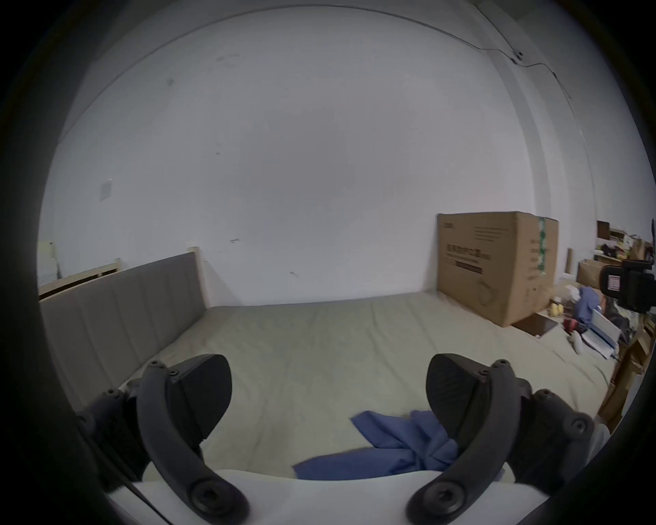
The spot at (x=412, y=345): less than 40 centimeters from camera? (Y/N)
N
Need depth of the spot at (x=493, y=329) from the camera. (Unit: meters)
0.591
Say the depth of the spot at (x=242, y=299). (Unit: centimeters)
108.8
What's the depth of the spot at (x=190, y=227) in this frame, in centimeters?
97.8
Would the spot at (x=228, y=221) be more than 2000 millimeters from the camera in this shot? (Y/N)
N
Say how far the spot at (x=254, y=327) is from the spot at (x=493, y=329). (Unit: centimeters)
105.7
